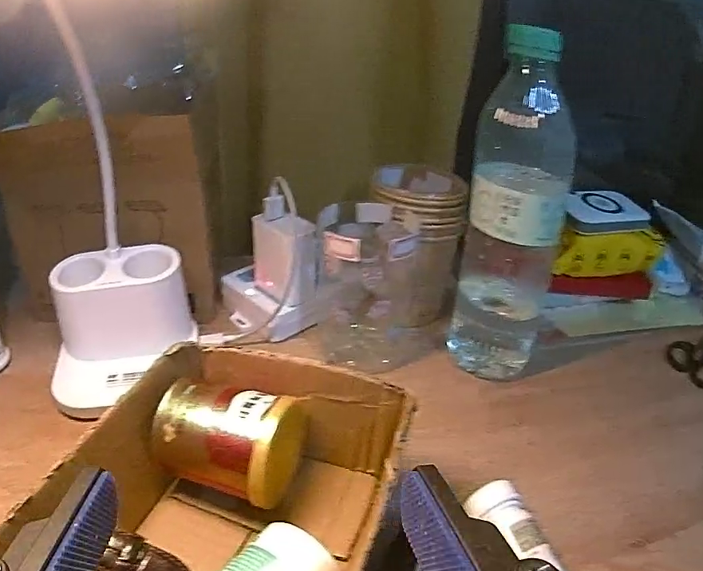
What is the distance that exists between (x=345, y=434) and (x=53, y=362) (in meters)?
0.23

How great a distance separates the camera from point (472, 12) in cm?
35.9

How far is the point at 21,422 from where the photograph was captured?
0.26m

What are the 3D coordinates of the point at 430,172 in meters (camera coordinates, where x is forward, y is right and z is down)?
(0.367, 0.062, -0.086)

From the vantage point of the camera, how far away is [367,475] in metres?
0.26

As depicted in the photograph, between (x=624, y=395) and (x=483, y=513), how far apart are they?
18.8 cm

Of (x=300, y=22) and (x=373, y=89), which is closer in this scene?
(x=300, y=22)

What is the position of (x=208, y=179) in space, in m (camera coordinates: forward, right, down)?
(0.347, -0.102, -0.080)

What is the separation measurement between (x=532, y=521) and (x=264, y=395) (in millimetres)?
150

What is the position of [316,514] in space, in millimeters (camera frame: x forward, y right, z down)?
(232, -15, 116)

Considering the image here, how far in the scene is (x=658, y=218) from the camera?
0.53m

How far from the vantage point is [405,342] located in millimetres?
341

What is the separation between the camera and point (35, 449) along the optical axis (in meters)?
0.24

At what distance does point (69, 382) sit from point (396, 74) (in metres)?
0.36

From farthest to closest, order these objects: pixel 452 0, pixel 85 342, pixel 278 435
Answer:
pixel 452 0, pixel 85 342, pixel 278 435

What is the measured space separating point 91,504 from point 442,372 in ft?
0.94

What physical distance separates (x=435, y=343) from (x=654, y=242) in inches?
9.81

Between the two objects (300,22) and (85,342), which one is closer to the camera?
(85,342)

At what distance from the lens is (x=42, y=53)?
0.32m

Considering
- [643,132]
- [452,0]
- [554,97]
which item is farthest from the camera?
[643,132]

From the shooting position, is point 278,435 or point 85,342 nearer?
point 278,435

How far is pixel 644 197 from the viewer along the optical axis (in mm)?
590

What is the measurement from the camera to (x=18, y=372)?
0.978ft
